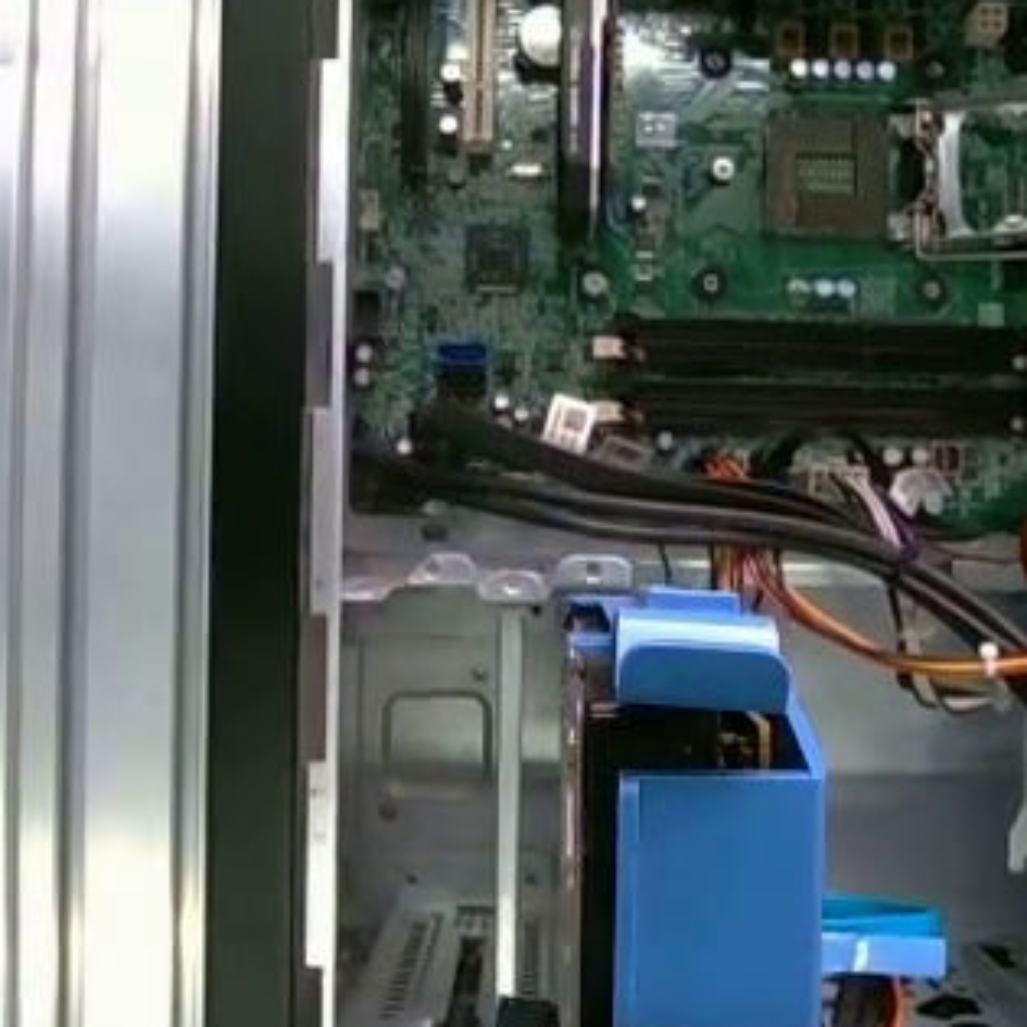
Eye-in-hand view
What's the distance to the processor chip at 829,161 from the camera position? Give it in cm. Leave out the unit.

43.2

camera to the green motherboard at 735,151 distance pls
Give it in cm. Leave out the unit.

43.2

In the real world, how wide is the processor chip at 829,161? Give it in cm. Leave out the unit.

4.1

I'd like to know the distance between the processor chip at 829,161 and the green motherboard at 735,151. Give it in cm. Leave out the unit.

3.2

